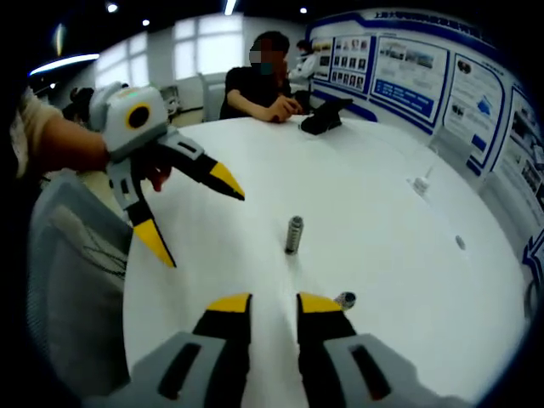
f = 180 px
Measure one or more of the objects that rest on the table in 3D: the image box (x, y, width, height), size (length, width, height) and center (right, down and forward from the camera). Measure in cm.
silver metal cylinder: [285, 216, 18, 38], [1.4, 0.9, 5.6], [2.4, 3.8, 19.3] cm

